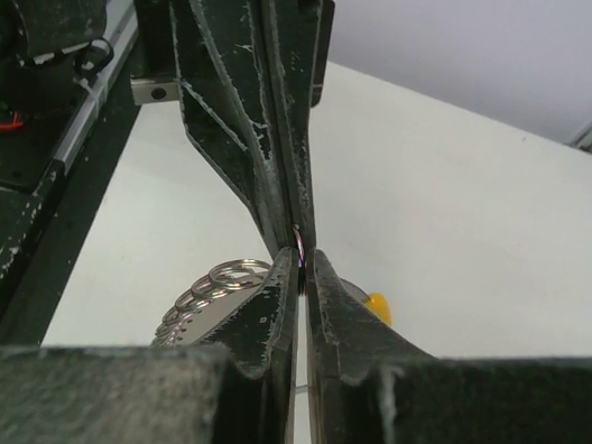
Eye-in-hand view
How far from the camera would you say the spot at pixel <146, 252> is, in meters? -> The camera is 0.396 meters from the spot at pixel <146, 252>.
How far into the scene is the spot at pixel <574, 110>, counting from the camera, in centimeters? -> The camera is 77.3 centimeters from the spot at pixel <574, 110>.
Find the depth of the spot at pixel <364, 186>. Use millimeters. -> Maybe 531 millimeters.
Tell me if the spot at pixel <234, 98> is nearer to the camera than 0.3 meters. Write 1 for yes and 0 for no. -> 1
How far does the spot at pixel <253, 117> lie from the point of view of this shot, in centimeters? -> Close to 14.7 centimeters.
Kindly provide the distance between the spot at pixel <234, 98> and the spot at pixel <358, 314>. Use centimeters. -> Estimated: 8.2 centimeters.
